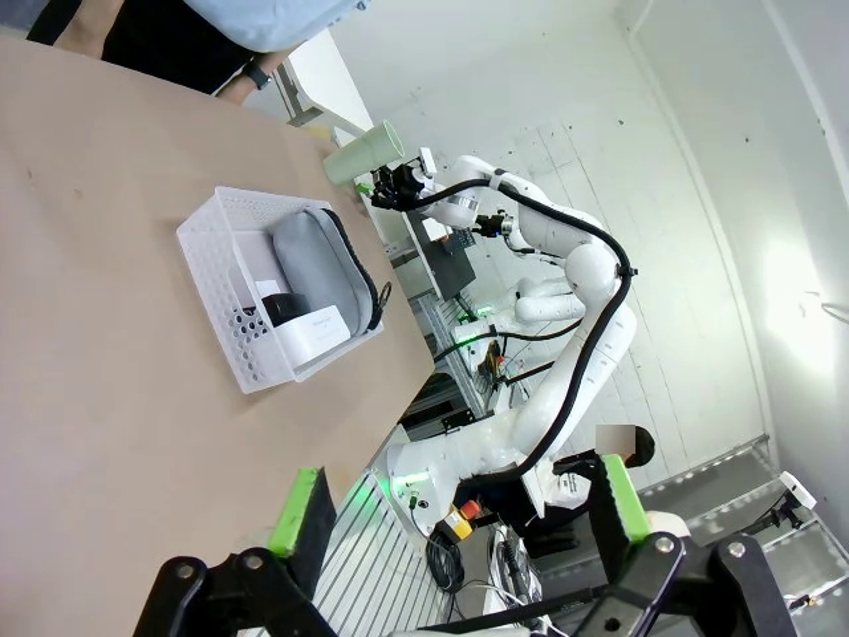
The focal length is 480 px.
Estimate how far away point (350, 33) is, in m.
2.509
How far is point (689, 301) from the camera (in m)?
3.133
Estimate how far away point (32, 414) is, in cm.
24.6
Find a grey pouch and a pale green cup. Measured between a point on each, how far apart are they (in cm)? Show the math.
Grey pouch: pixel (323, 268), depth ~ 64.1 cm
Pale green cup: pixel (378, 146), depth ~ 95.6 cm
Gap across the image ~ 29.9 cm
Depth gap = 95.6 - 64.1 = 31.5 cm
Distance = sqrt(gap across the image**2 + depth gap**2) = sqrt(29.9**2 + 31.5**2) = 43.4 cm
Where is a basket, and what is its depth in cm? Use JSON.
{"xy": [226, 239], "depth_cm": 44.0}
